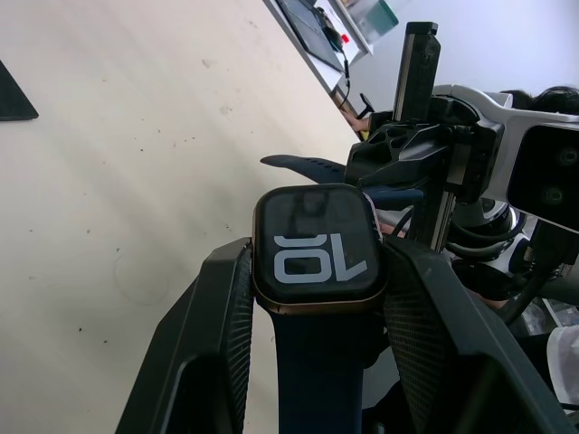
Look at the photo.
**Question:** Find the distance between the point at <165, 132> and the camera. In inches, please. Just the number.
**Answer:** 9.6

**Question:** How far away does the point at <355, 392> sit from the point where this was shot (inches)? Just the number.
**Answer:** 3.9

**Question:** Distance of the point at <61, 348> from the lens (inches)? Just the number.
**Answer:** 5.2

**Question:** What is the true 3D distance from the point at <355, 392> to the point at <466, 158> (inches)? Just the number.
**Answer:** 4.6

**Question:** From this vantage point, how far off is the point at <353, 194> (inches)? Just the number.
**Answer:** 4.1

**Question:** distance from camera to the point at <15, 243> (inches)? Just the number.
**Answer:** 5.5

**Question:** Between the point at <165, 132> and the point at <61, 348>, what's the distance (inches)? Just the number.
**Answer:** 6.1

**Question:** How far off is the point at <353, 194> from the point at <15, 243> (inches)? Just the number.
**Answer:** 5.2

